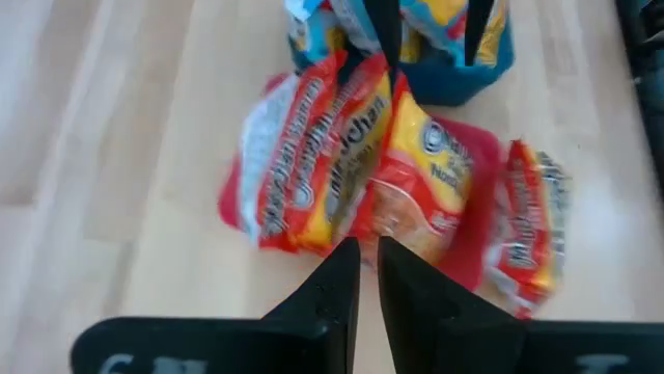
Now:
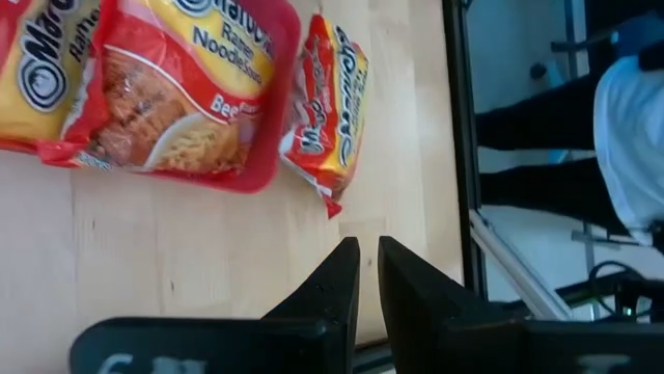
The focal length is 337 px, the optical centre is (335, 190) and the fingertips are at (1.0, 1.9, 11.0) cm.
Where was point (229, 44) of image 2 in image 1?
[452, 172]
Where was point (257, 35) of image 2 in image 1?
[466, 162]
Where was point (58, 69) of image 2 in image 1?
[339, 194]
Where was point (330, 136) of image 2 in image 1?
[542, 253]
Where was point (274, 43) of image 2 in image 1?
[475, 165]
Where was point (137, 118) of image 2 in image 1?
[387, 231]
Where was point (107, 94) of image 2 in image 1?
[372, 214]
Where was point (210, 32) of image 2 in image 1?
[441, 166]
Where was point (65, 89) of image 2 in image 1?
[339, 208]
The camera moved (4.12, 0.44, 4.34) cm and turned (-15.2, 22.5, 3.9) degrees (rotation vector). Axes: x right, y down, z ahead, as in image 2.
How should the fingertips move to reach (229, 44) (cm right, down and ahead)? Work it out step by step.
Same point in image 1: (452, 172)
Lens distortion: small
Corrected for the turn = (452, 172) rotated by (15.2, -22.5, -3.9) degrees = (312, 78)
Disparity in x = 312 − 229 = 83 px
Pixels from centre = 312 − 335 = -23 px
Depth = (focal length × move right − pixels from centre × move ahead) / disparity = (337 × 4.12 − (-23) × 4.34) / 83 = (1388.44 − (-99.82)) / 83 = 1488.26 / 83 = 17.9 cm
Right of the camera = (x − centre x) × depth / focal length = (229 − 335) × 17.9 / 337 = -5.6 cm
Down from the camera = (y − centre y) × depth / focal length = (44 − 190) × 17.9 / 337 = -7.8 cm
Offset = (right, down, depth) − fingertips = (-5.6, -7.8, 17.9) − (1.0, 1.9, 11.0) = (-6.6, -9.7, 6.9) cm
Would the fingertips close on that exact spot? no
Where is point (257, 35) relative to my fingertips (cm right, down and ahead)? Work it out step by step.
Same point in image 1: (466, 162)
Lens distortion: small
Corrected for the turn = (466, 162) rotated by (15.2, -22.5, -3.9) degrees = (325, 67)
Disparity in x = 325 − 257 = 68 px
Pixels from centre = 325 − 335 = -10 px
Depth = (focal length × move right − pixels from centre × move ahead) / disparity = (337 × 4.12 − (-10) × 4.34) / 68 = (1388.44 − (-43.4)) / 68 = 1431.84 / 68 = 21.1 cm
Right of the camera = (x − centre x) × depth / focal length = (257 − 335) × 21.1 / 337 = -4.9 cm
Down from the camera = (y − centre y) × depth / focal length = (35 − 190) × 21.1 / 337 = -9.7 cm
Offset = (right, down, depth) − fingertips = (-4.9, -9.7, 21.1) − (1.0, 1.9, 11.0) = (-5.9, -11.6, 10.1) cm
Would the fingertips close on that exact spot? no
